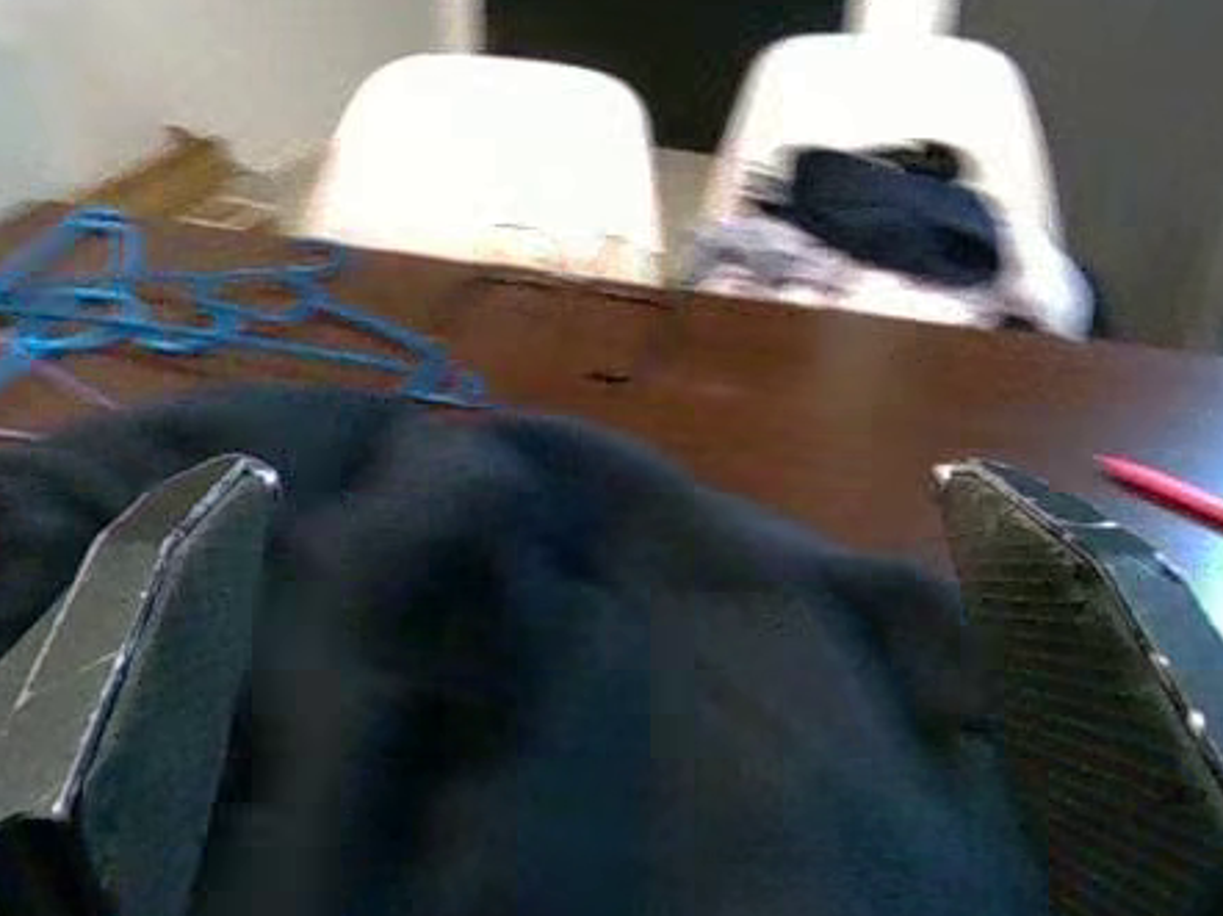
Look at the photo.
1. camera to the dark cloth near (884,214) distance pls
95.4 centimetres
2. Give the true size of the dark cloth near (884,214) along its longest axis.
18.3 centimetres
